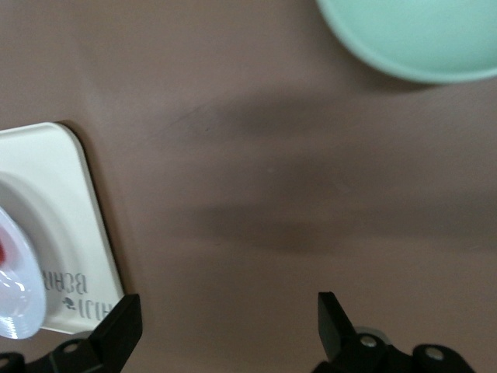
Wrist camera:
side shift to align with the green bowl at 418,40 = Right by 10.5cm.
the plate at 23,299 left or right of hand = Left.
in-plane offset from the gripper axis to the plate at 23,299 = Left by 31.0cm and down by 12.9cm.
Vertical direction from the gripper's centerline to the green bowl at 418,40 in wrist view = Up.
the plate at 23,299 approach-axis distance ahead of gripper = 25.0cm.
